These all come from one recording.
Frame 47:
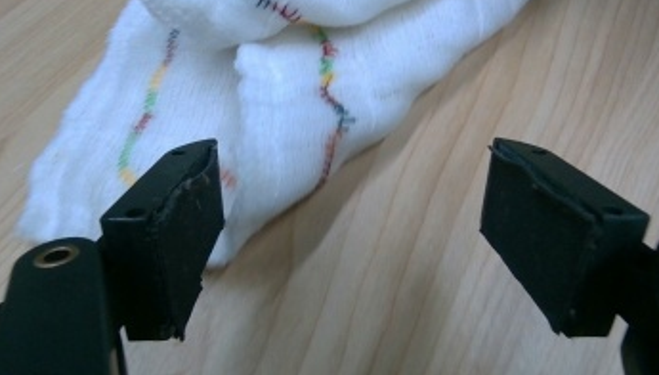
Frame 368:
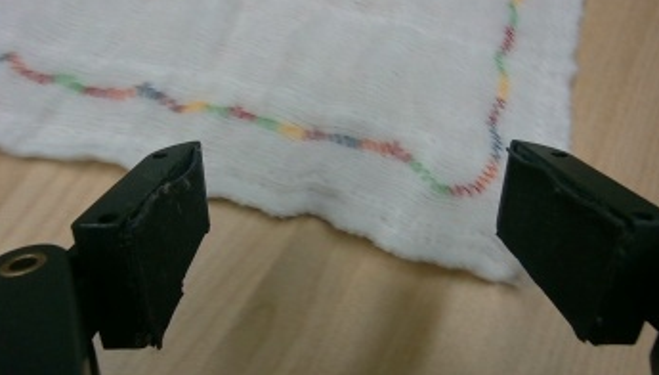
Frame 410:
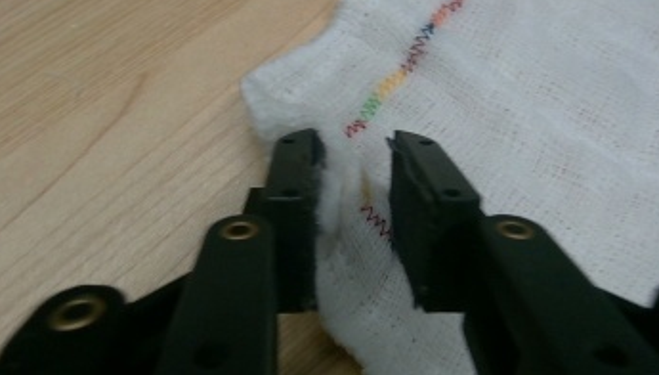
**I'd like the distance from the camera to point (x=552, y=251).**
approx. 66 mm

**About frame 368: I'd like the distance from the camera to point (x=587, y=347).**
approx. 122 mm

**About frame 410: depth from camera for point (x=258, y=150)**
approx. 114 mm

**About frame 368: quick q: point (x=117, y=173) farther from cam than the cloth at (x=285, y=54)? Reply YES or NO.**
NO

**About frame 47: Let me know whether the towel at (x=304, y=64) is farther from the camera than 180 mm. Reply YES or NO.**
NO

